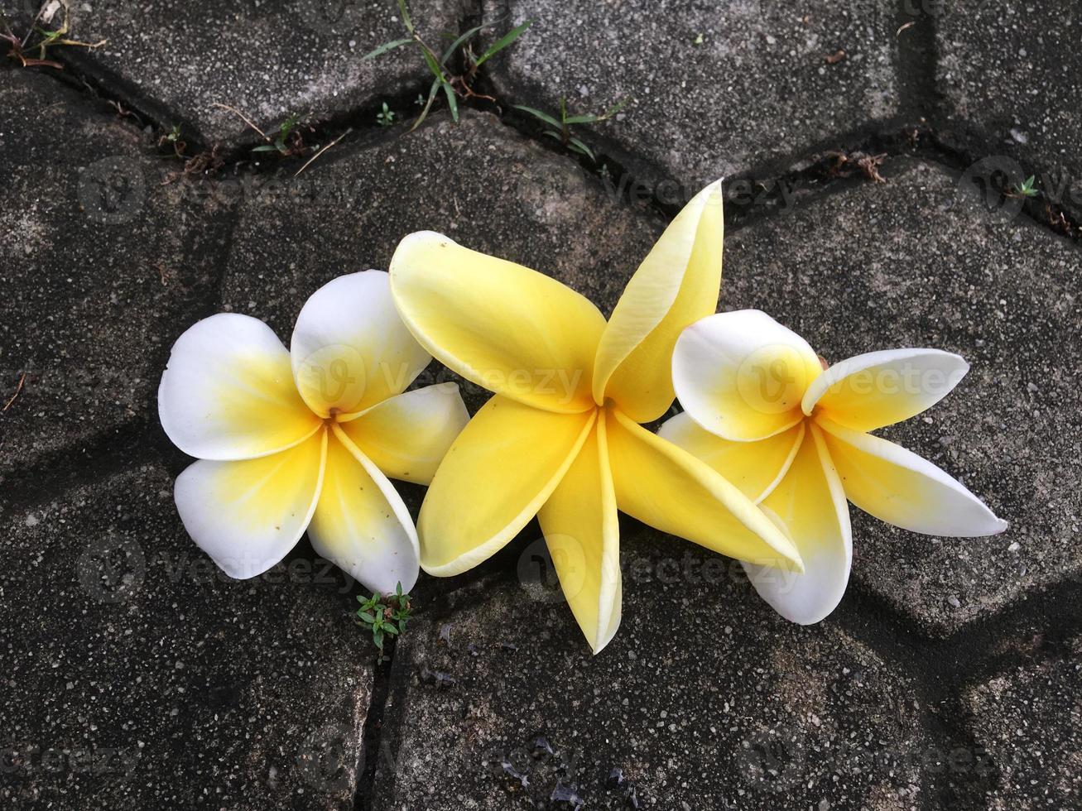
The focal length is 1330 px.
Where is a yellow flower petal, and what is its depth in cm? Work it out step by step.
Location: (588, 540)
Endpoints: (594, 651), (596, 422)
Apparent span = sqrt((596 - 594)^2 + (651 - 422)^2) = 229 px
Actual span: about 5.7 cm
Distance from the camera = focal length * actual span / apparent span = 1330 * 5.7 / 229 = 33.1 cm
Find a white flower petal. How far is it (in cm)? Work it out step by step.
Location: (810, 535)
Endpoints: (802, 624), (815, 425)
Apparent span = sqrt((815 - 802)^2 + (624 - 425)^2) = 199 px
Actual span: about 5.0 cm
Distance from the camera = focal length * actual span / apparent span = 1330 * 5.0 / 199 = 33.4 cm
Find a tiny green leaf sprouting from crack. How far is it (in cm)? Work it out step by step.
Location: (571, 121)
Endpoints: (515, 108), (626, 106)
Apparent span = sqrt((626 - 515)^2 + (108 - 106)^2) = 111 px
Actual span: about 3.3 cm
Distance from the camera = focal length * actual span / apparent span = 1330 * 3.3 / 111 = 39.5 cm
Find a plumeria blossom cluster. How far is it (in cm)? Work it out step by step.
Location: (549, 429)
Endpoints: (159, 409), (1003, 525)
Apparent span = sqrt((1003 - 159)^2 + (525 - 409)^2) = 852 px
Actual span: about 21.0 cm
Distance from the camera = focal length * actual span / apparent span = 1330 * 21.0 / 852 = 32.8 cm
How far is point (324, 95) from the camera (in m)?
0.404
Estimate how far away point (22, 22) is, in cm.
40.6
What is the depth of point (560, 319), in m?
0.326
